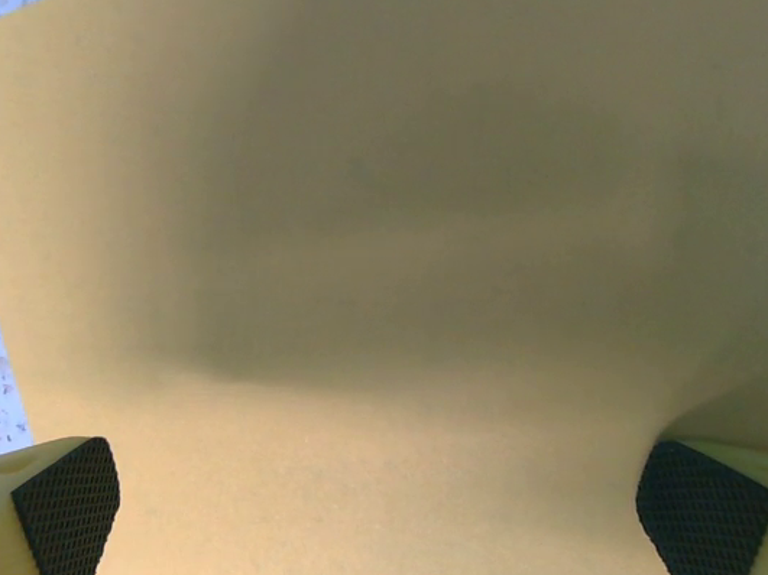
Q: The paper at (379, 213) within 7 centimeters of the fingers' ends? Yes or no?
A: yes
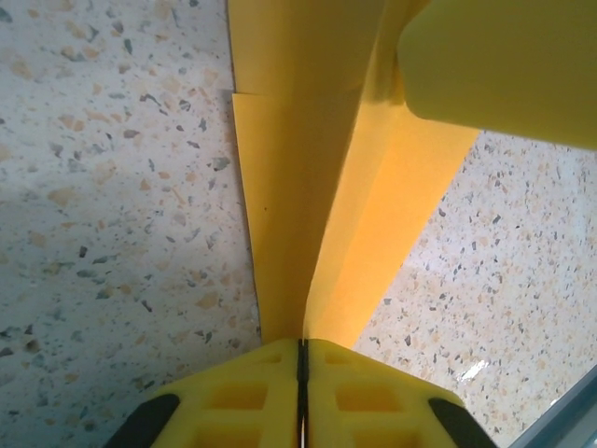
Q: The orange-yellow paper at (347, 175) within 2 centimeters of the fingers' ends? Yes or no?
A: no
